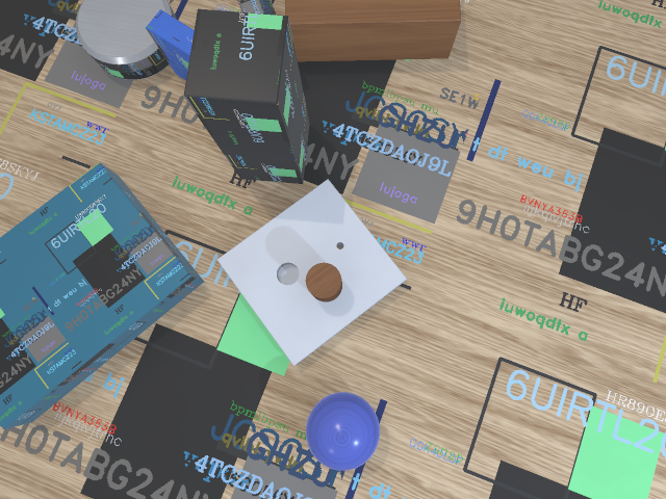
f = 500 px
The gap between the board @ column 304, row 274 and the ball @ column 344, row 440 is 35 millimetres.
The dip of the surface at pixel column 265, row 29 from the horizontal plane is 0°.
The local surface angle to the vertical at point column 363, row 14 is 90°.
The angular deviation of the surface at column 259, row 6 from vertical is 90°.
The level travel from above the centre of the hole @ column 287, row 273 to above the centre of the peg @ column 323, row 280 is 33 millimetres.
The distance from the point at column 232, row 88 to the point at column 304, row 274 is 169 millimetres.
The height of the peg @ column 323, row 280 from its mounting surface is 35 millimetres.
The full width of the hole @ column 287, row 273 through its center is 19 millimetres.
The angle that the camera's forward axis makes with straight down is 11°.
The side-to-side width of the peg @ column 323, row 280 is 27 millimetres.
